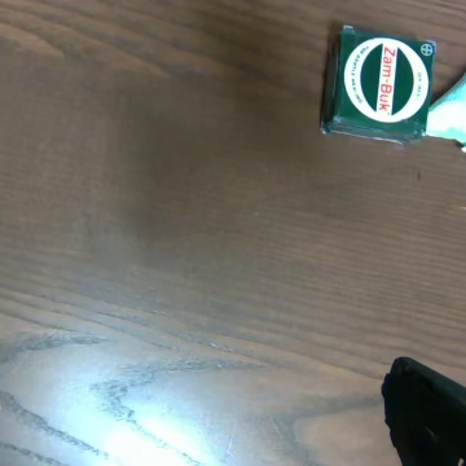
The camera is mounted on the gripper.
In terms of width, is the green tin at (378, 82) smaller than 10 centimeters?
yes
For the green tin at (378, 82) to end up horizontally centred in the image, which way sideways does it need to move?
left
